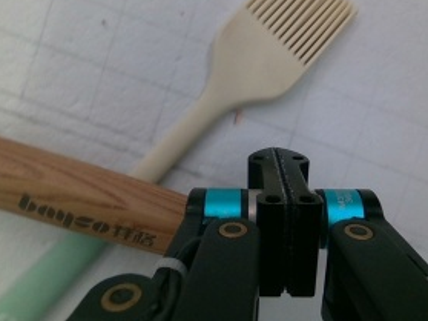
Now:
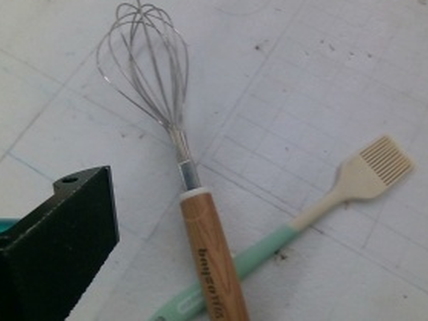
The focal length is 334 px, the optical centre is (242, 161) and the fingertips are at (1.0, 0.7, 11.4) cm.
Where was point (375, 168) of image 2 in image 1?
[279, 33]
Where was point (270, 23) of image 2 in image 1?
out of view
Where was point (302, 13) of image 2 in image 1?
out of view
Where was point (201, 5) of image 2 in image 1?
out of view
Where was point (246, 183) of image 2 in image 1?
[39, 111]
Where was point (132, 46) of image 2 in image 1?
out of view
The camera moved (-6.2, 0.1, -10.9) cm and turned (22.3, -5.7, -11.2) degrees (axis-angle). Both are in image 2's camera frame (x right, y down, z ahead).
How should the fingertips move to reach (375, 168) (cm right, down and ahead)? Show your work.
In image 1: (279, 33)
Lens distortion: small
With the camera's turn undone = (279, 33) rotated by (-22.3, 5.7, 11.2) degrees = (321, 179)
Disparity in x = 321 - 375 = -54 px
Pixels from centre = 321 - 242 = 79 px
Depth = (focal length × move right - pixels from centre × move ahead) / disparity = (334 × (-6.2) - 79 × (-10.9)) / (-54) = (-2070.8 - (-861.1)) / (-54) = -1209.7 / (-54) = 22.4 cm
Right of the camera = (x - centre x) × depth / focal length = (375 - 242) × 22.4 / 334 = 8.9 cm
Down from the camera = (y - centre y) × depth / focal length = (168 - 161) × 22.4 / 334 = 0.5 cm
From the fingertips = (right, down, depth) - fingertips = (8.9, 0.5, 22.4) - (1.0, 0.7, 11.4) = (7.9, -0.2, 11.0) cm
Would closing now pinch that exact spot? no
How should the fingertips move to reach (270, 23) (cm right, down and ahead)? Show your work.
In image 1: out of view, so can't triangulate
Depth ≈ 27.4 cm
Right of the camera = (x - centre x) × depth / focal length = (270 - 242) × 27.4 / 334 = 2.3 cm
Down from the camera = (y - centre y) × depth / focal length = (23 - 161) × 27.4 / 334 = -11.3 cm
From the fingertips = (right, down, depth) - fingertips = (2.3, -11.3, 27.4) - (1.0, 0.7, 11.4) = (1.3, -12.0, 16.0) cm
Would closing now pinch that exact spot? no
